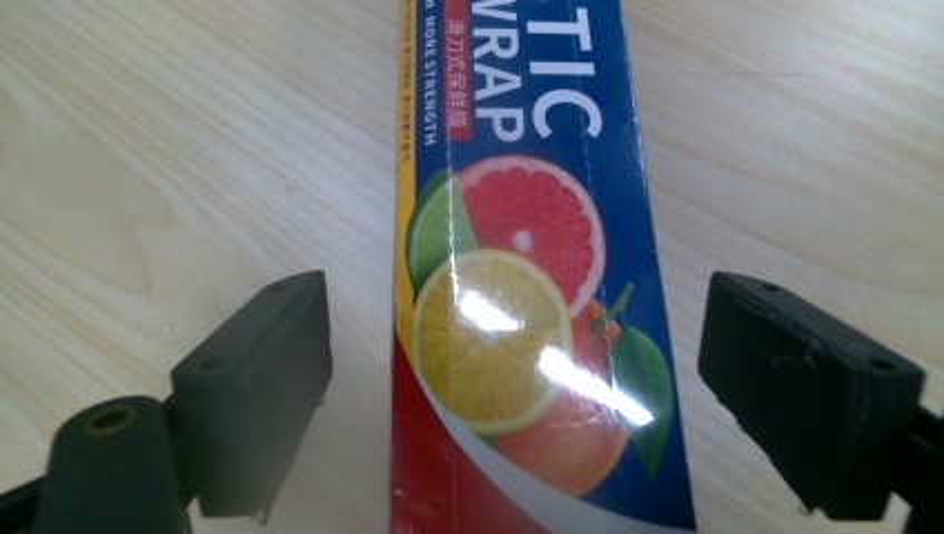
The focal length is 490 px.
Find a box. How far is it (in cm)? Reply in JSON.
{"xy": [539, 448], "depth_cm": 8.0}
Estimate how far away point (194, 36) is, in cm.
17.2
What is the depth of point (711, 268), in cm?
14.0
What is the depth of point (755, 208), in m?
0.14
